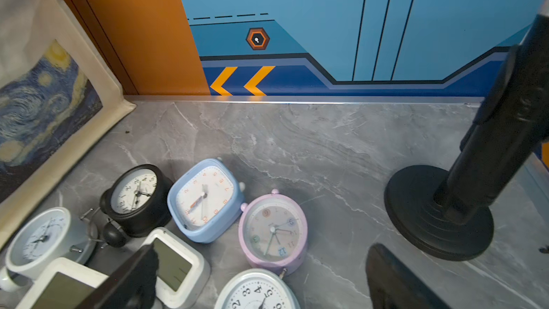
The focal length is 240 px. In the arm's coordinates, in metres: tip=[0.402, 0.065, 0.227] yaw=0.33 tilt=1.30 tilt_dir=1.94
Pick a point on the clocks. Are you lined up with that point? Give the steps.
Clocks: pixel (205, 204)
Where the gripper would land if lowered straight down: below the picture
Offset right in the picture: about -0.103 m
Offset up in the picture: about 0.131 m
Picture right, in the arm's axes = (cos(yaw), sin(yaw)) = (cos(0.33), sin(0.33)) = (0.946, 0.324)
Picture up, in the arm's axes = (-sin(yaw), cos(yaw)) = (-0.324, 0.946)
Move = offset right * picture right + offset up * picture up = -0.103 * (0.946, 0.324) + 0.131 * (-0.324, 0.946) = (-0.140, 0.091) m
New position = tip + move = (0.402, 0.065) + (-0.140, 0.091) = (0.262, 0.156) m
Length of the move = sqrt((-0.140)^2 + 0.091^2) = 0.167 m
Lined up (within 0.02 m)? 0.167 >= 0.02, so no
